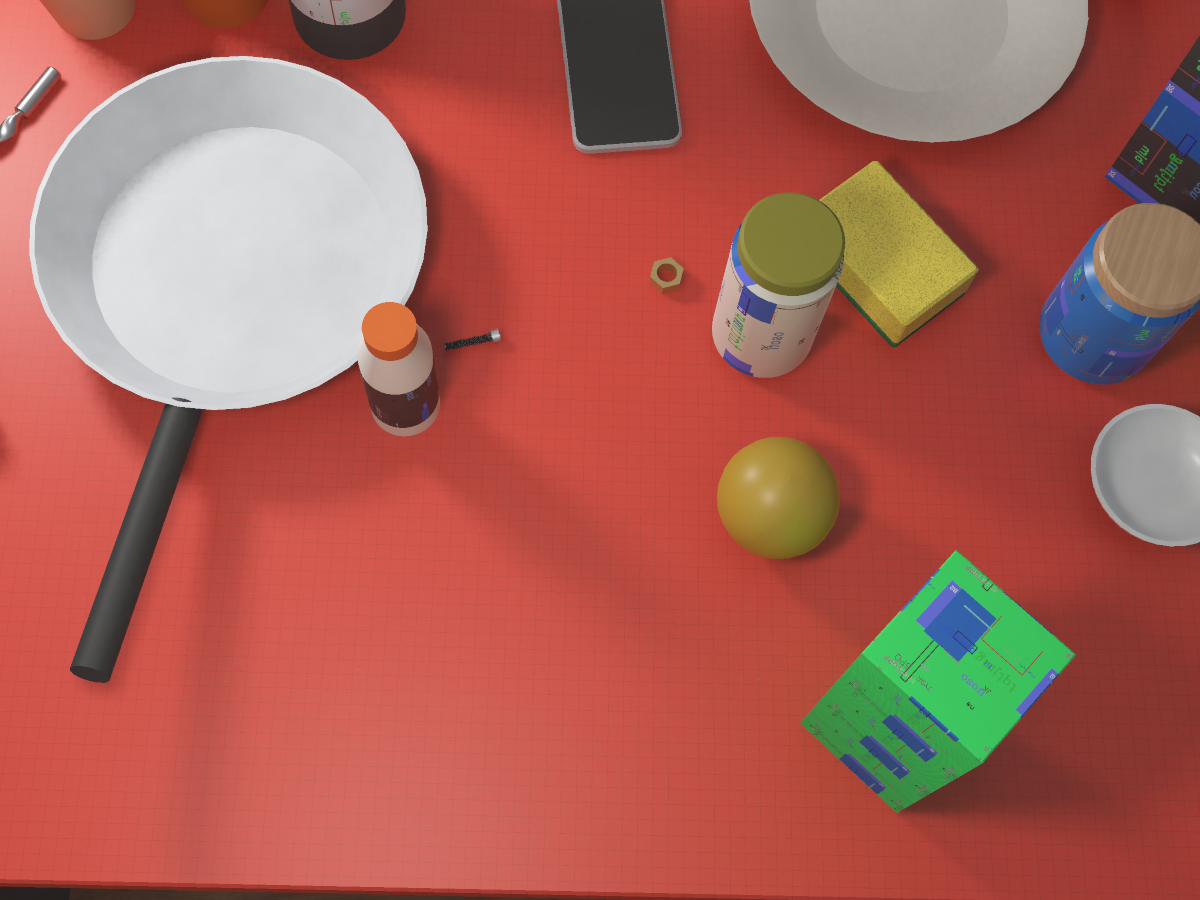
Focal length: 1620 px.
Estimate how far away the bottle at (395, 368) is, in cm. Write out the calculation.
Actual span ≈ 4.2 cm
Endpoints: (362, 377), (433, 360)
Apparent span = sqrt((433 - 362)^2 + (377 - 360)^2) = 73 px
Distance from the camera = focal length * actual span / apparent span = 1620 * 4.2 / 73 = 93.2 cm
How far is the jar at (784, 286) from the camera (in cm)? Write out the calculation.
Actual span ≈ 6.1 cm
Endpoints: (726, 267), (828, 302)
Apparent span = sqrt((828 - 726)^2 + (302 - 267)^2) = 108 px
Distance from the camera = focal length * actual span / apparent span = 1620 * 6.1 / 108 = 91.5 cm
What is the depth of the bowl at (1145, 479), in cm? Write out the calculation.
Actual span ≈ 8.4 cm
Endpoints: (1145, 405), (1145, 540)
Apparent span = 540 - 405 = 135 px
Distance from the camera = focal length * actual span / apparent span = 1620 * 8.4 / 135 = 100.8 cm
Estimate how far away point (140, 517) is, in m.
0.907
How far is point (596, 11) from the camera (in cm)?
108.9
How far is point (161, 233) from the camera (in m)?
1.026
